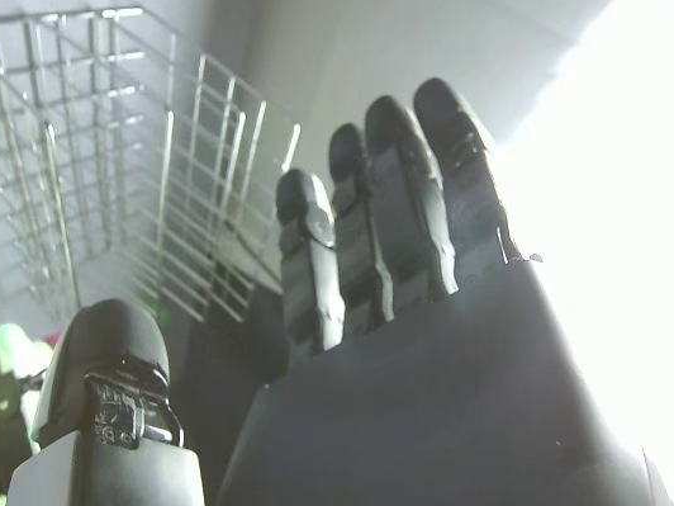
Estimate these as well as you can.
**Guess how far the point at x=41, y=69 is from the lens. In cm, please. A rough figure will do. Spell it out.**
twenty-six centimetres

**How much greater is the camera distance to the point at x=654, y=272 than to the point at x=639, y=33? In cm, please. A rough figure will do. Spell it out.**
eight centimetres

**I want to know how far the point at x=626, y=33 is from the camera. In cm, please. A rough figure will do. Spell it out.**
twenty-nine centimetres

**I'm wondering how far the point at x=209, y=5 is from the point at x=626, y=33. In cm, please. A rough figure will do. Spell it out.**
thirty-two centimetres

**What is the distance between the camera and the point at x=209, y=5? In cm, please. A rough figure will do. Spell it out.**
thirty-four centimetres

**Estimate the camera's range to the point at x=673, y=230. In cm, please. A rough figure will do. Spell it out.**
thirty-four centimetres

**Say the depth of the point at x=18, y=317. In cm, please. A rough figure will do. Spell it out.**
thirty-nine centimetres

